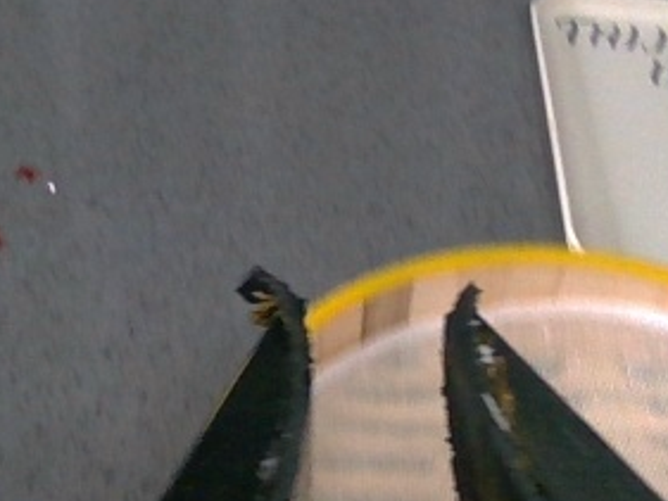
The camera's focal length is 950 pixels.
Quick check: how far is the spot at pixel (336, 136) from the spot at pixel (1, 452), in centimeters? 23.3 centimetres
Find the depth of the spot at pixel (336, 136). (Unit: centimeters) 48.3 centimetres
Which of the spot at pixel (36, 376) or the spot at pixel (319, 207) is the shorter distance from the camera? The spot at pixel (36, 376)
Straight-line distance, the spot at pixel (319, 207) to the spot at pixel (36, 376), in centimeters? 14.8 centimetres
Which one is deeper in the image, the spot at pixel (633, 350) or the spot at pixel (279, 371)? The spot at pixel (633, 350)
